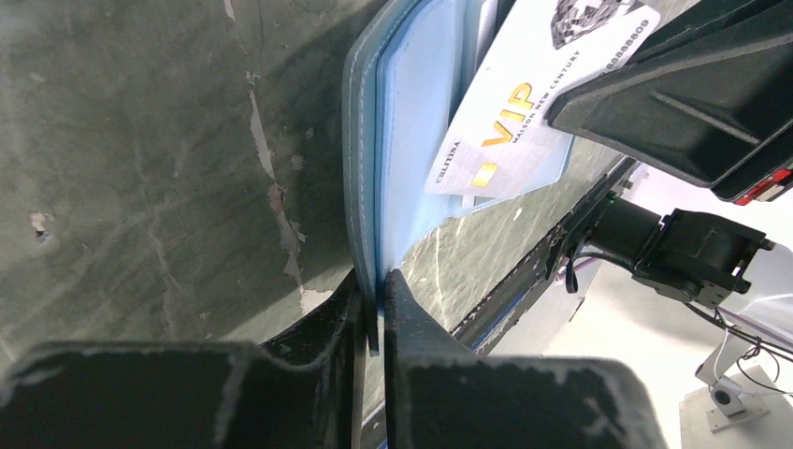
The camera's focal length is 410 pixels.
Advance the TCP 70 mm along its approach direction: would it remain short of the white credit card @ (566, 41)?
No
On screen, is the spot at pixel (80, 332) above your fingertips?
No
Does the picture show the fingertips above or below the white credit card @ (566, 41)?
Below
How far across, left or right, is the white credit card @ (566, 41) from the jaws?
62 mm to the right
